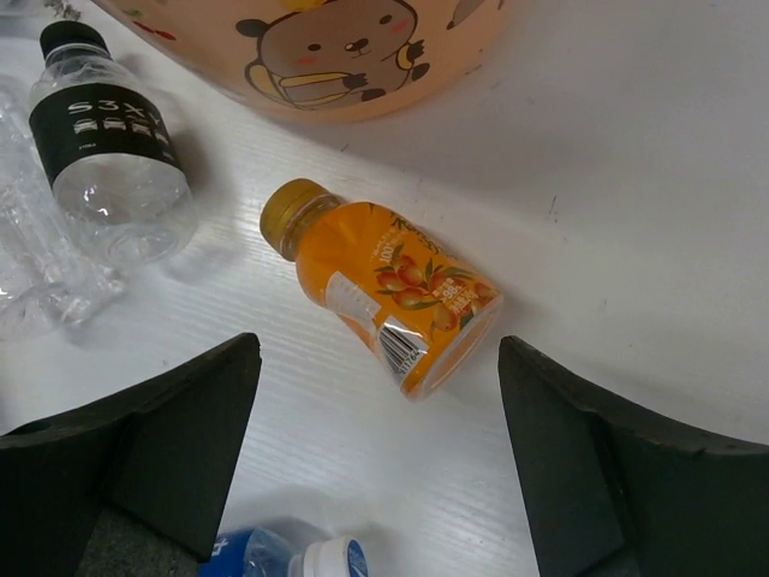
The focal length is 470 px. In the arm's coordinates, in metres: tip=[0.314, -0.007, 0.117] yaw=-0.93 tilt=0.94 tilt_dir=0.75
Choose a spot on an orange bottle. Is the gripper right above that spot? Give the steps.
Orange bottle: pixel (415, 303)
Spot straight below the gripper: (393, 340)
Error right in the picture ≈ 0.009 m
Error up in the picture ≈ 0.015 m
Picture right, in the arm's axes = (cos(yaw), sin(yaw)) = (cos(-0.93), sin(-0.93)) = (0.598, -0.802)
Picture up, in the arm's axes = (-sin(yaw), cos(yaw)) = (0.802, 0.598)
Move = error right · picture right + error up · picture up = 0.009 · (0.598, -0.802) + 0.015 · (0.802, 0.598) = (0.017, 0.002) m
Target = tip + move = (0.314, -0.007) + (0.017, 0.002) = (0.331, -0.005) m
Length of the move = √(0.017² + 0.002²) = 0.017 m
Lined up (within 0.02 m)? 0.017 < 0.02, so yes
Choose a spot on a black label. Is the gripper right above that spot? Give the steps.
Black label: pixel (84, 120)
Spot straight below the gripper: (393, 340)
Error right in the picture ≈ -0.147 m
Error up in the picture ≈ 0.099 m
Picture right, in the arm's axes = (cos(yaw), sin(yaw)) = (cos(-0.93), sin(-0.93)) = (0.598, -0.802)
Picture up, in the arm's axes = (-sin(yaw), cos(yaw)) = (0.802, 0.598)
Move = error right · picture right + error up · picture up = -0.147 · (0.598, -0.802) + 0.099 · (0.802, 0.598) = (-0.009, 0.177) m
Target = tip + move = (0.314, -0.007) + (-0.009, 0.177) = (0.305, 0.170) m
Length of the move = √((-0.009)² + 0.177²) = 0.177 m
Lined up (within 0.02 m)? 0.177 ≥ 0.02, so no
